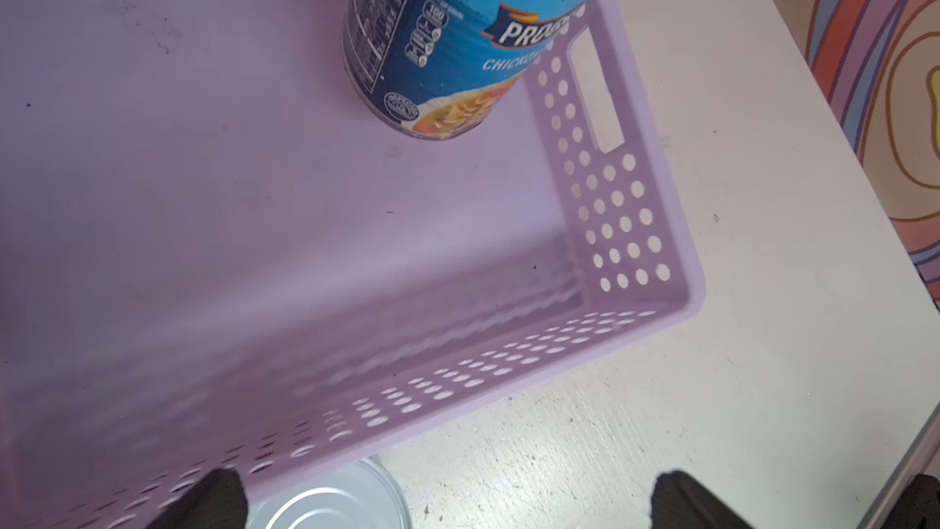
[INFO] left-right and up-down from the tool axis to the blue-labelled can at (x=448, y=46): Right: 0.1 cm and up: 7.9 cm.
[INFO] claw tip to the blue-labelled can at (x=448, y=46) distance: 13.9 cm.
